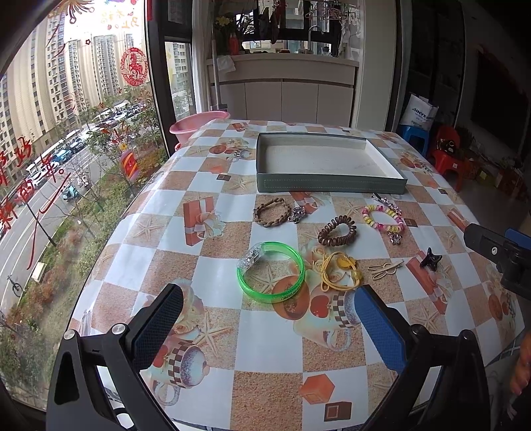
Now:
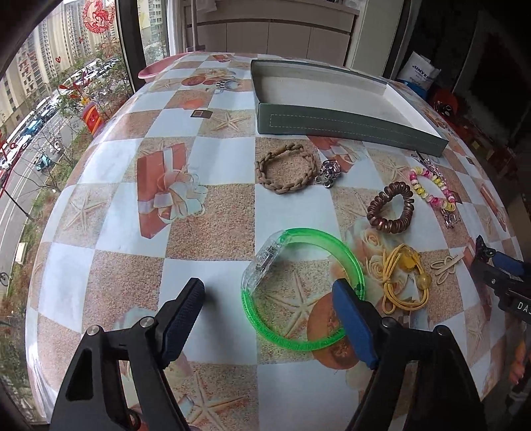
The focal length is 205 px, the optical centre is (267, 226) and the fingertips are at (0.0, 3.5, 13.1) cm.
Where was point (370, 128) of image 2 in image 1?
[333, 182]
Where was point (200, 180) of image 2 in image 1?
[221, 219]
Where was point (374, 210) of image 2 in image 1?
[322, 235]
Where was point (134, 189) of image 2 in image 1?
[182, 220]
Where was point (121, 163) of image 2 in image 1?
[172, 204]
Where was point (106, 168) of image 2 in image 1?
[162, 206]
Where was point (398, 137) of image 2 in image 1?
[360, 185]
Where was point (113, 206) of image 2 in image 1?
[168, 228]
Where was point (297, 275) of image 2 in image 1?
[269, 267]
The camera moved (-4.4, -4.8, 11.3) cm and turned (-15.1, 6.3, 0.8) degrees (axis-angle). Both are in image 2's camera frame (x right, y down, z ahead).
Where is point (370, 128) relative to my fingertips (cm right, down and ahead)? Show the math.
Same point in image 1: (333, 182)
Lens distortion: too large to triangulate
Depth by eye ≈ 19.5 cm
Right of the camera ≈ 11.8 cm
Down from the camera ≈ -11.3 cm
From the fingertips = (right, down, depth) − fingertips = (11.8, -11.3, 19.5) − (0.0, 3.5, 13.1) = (11.8, -14.8, 6.4) cm
Would closing now pinch that exact spot? no
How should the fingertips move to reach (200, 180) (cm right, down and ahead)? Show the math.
Same point in image 1: (221, 219)
Lens distortion: small
Corrected for the turn = (221, 219) rotated by (15.1, -6.3, -0.8) degrees = (193, 163)
Parallax in y = 163 − 180 = -17 px
Pixels from centre = 163 − 226 = -63 px
Depth = (focal length × move down − pixels from centre × move ahead) / parallax = (205 × (-4.8) − (-63) × 11.3) / (-17) = (-984 − (-711.9)) / (-17) = -272.1 / (-17) = 16.0 cm
Right of the camera ≈ -5.6 cm
Down from the camera ≈ -3.8 cm
From the fingertips = (right, down, depth) − fingertips = (-5.6, -3.8, 16.0) − (0.0, 3.5, 13.1) = (-5.6, -7.3, 2.9) cm
Would closing now pinch that exact spot? no
